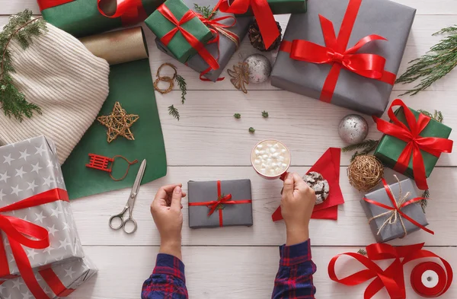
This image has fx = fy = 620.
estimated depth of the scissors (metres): 1.38
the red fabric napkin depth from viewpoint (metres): 1.38
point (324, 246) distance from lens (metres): 1.38
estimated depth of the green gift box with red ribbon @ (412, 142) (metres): 1.31
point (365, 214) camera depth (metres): 1.38
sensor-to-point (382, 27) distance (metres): 1.34
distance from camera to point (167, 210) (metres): 1.32
